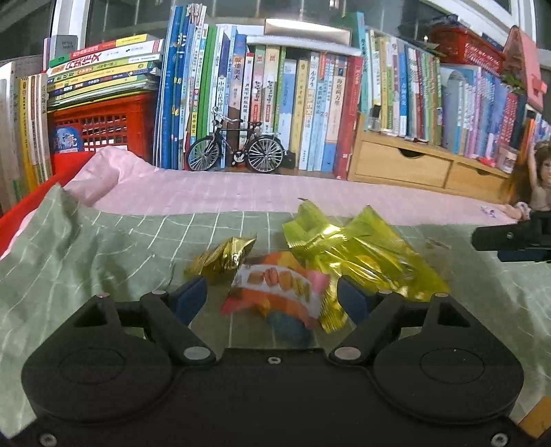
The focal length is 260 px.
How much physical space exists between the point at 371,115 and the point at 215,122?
306 millimetres

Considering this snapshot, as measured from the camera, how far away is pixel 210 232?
0.895ft

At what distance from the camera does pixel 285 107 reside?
0.446m

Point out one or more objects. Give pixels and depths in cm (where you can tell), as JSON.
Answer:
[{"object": "small gold foil wrapper", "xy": [224, 258], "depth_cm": 20.3}, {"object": "pink cloth", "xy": [276, 193], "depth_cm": 38.1}, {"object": "red crate", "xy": [100, 124], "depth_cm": 35.4}, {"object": "model bicycle", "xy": [236, 152], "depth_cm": 44.8}, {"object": "doll", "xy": [534, 179]}, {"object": "large yellow-green foil bag", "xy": [362, 248], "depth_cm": 19.1}]

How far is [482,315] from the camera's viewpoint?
18.5 centimetres

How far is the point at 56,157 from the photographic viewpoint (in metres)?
0.349

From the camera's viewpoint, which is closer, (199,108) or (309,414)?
(309,414)

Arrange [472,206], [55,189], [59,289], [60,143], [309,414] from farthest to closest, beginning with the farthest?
[472,206], [60,143], [55,189], [59,289], [309,414]

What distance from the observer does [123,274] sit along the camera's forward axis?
194 mm

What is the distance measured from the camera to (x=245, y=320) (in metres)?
0.178

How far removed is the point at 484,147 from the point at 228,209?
0.643 m

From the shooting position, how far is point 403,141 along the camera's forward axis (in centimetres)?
45.0

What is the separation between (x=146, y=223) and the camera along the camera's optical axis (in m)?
0.272

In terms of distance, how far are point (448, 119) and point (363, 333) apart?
0.597 meters

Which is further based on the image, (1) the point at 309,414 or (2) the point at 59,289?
(2) the point at 59,289

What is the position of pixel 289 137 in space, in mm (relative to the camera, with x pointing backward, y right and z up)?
(-475, 31, 152)

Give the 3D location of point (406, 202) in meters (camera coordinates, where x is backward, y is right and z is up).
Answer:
(-0.403, 0.230, 0.025)

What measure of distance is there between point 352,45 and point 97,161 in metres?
0.496
